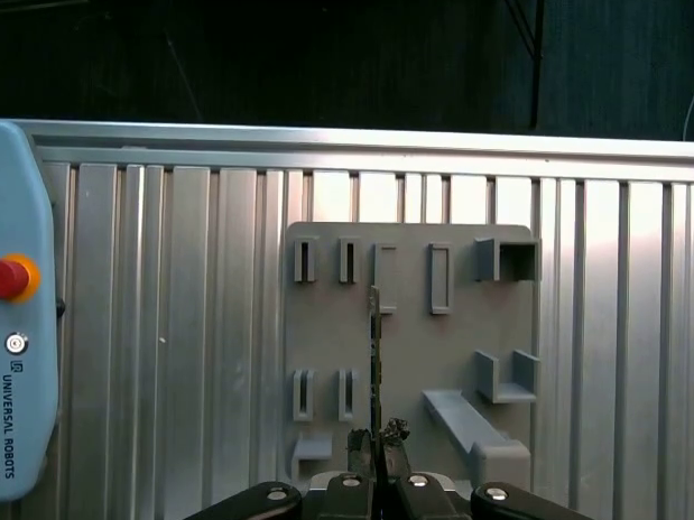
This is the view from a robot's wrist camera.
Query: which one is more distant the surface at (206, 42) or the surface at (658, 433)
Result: The surface at (206, 42)
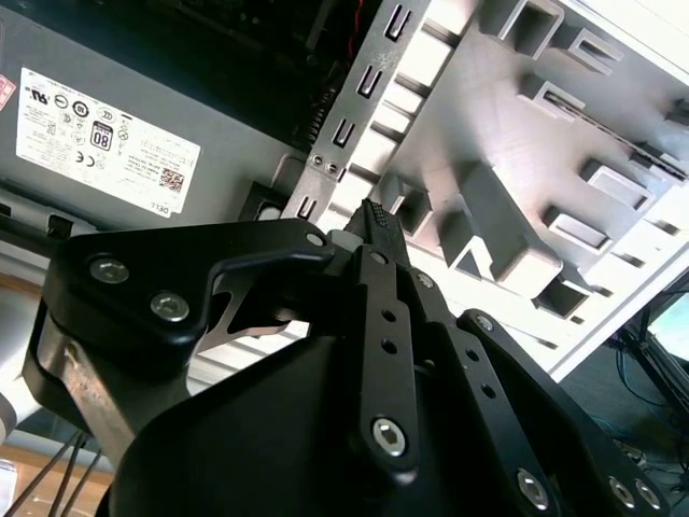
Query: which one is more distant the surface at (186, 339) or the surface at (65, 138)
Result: The surface at (65, 138)
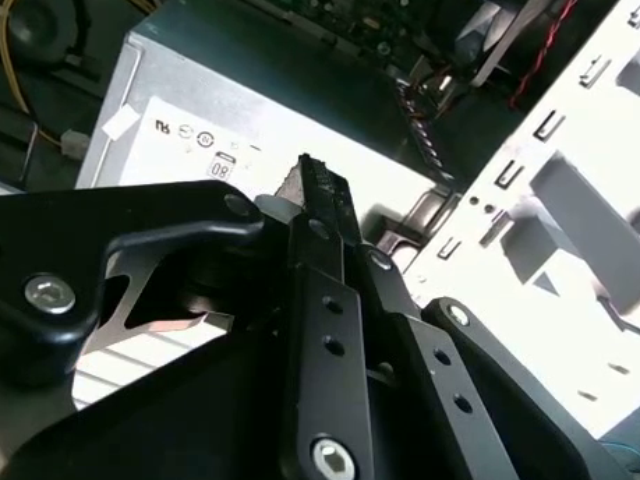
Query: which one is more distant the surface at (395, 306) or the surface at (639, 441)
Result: The surface at (639, 441)
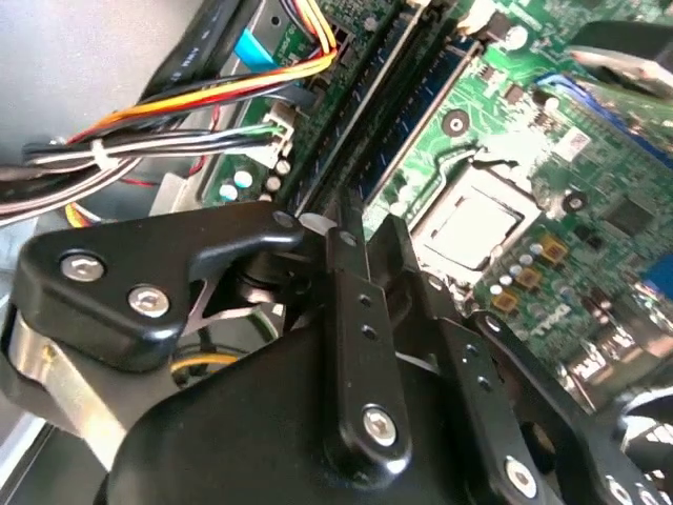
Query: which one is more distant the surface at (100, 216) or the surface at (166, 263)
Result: The surface at (100, 216)
